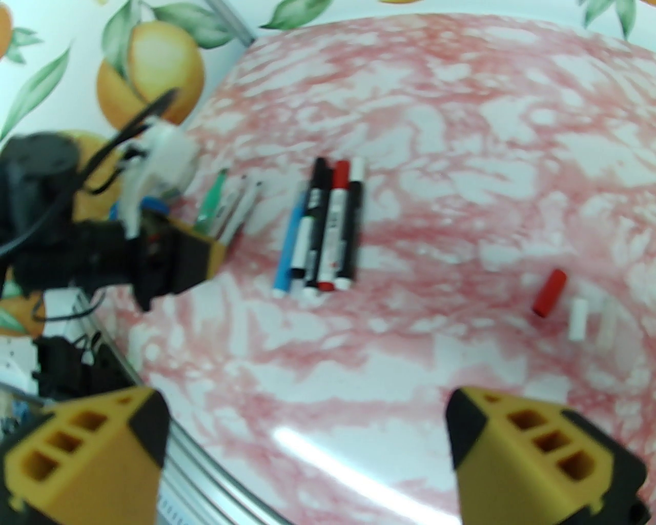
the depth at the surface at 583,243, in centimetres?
Roughly 21.4 cm.
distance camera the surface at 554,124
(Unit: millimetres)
Roughly 264 mm.
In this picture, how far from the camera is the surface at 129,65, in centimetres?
Roughly 56.4 cm.
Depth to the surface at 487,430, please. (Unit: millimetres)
Roughly 66 mm.
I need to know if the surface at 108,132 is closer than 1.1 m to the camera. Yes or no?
Yes.
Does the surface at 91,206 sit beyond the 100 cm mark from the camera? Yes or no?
No.
